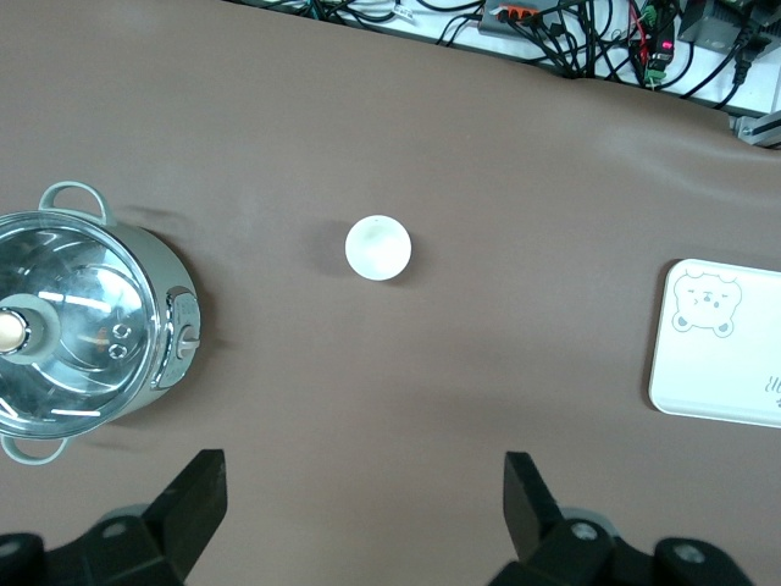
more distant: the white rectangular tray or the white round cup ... the white rectangular tray
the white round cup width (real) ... 3.0 inches
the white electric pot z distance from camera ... 21.8 inches
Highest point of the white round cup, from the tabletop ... 3.2 inches
